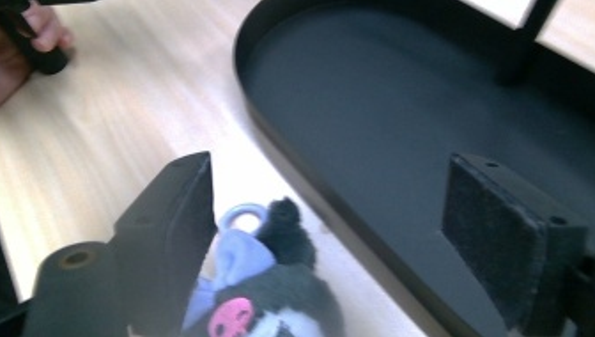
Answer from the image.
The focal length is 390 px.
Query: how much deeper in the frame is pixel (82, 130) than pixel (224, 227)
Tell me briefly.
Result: Approximately 4.3 cm.
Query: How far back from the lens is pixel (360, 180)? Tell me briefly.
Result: Around 22.2 cm.
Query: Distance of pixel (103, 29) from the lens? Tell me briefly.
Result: I'd estimate 31.0 cm.
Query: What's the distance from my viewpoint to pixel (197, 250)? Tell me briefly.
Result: Maybe 8.7 cm.
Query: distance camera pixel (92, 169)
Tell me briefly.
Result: 24.2 cm from the camera.
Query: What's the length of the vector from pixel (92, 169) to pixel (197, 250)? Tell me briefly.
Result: About 18.9 cm.
